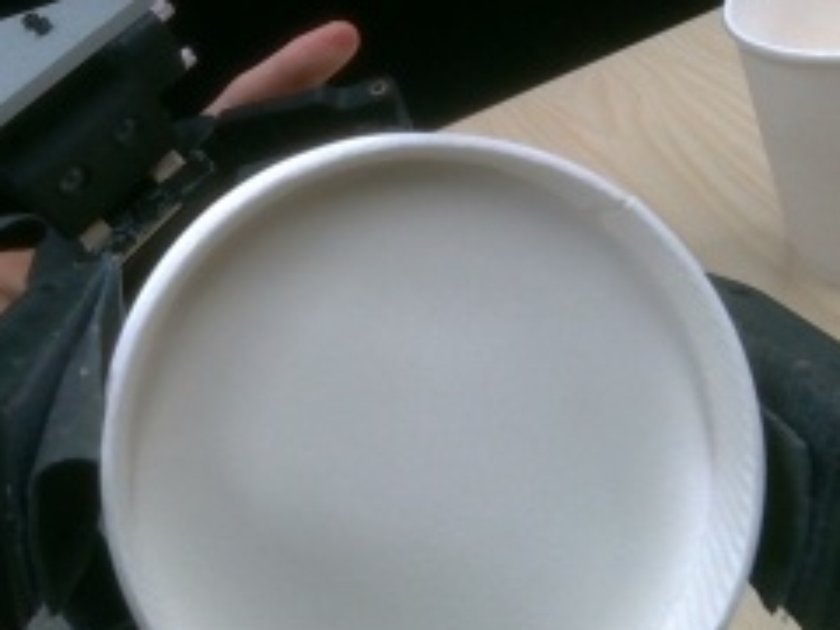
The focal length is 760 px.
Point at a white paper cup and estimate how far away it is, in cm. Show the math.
Location: (425, 414)
Endpoints: (106, 404), (757, 404)
Apparent size = 757 - 106 = 651 px
True size ≈ 6.4 cm
Depth = focal length * true size / apparent size = 760 * 6.4 / 651 = 7.5 cm
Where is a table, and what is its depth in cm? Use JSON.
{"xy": [691, 134], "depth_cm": 38.3}
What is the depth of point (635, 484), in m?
0.08
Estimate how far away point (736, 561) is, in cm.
7.4
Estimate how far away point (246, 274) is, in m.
0.08
